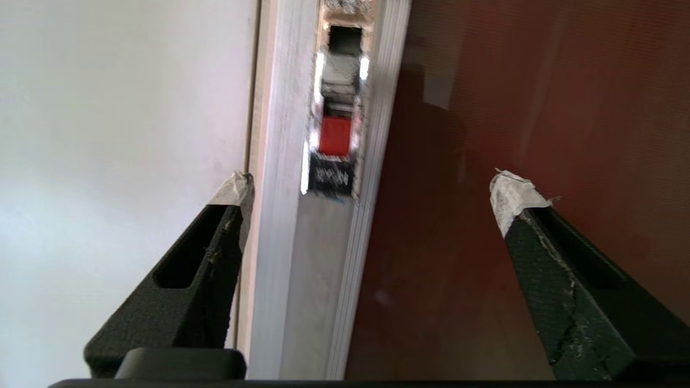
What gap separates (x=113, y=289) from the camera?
1.697 ft

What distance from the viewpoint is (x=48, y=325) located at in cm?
55.7

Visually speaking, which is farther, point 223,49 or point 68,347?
point 68,347

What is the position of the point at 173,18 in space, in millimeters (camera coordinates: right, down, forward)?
(-196, -206, 405)

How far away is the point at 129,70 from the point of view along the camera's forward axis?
0.431m

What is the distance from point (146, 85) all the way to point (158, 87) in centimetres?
1.7

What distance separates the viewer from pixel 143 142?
1.481ft

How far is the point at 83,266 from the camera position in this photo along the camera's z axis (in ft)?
1.701

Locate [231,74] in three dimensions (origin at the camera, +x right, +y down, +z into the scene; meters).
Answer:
(-0.131, -0.143, 0.410)

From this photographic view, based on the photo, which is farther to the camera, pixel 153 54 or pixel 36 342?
pixel 36 342

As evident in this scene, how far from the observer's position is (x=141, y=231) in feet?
1.590

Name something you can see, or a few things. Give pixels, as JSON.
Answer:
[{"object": "latch", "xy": [336, 138]}]

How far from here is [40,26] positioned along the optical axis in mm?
436

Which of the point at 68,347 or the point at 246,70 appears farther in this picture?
the point at 68,347

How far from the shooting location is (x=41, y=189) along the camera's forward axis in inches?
19.64

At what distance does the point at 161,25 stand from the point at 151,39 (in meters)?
0.022

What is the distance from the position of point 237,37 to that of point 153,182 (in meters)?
0.219

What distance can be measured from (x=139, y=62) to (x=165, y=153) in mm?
114
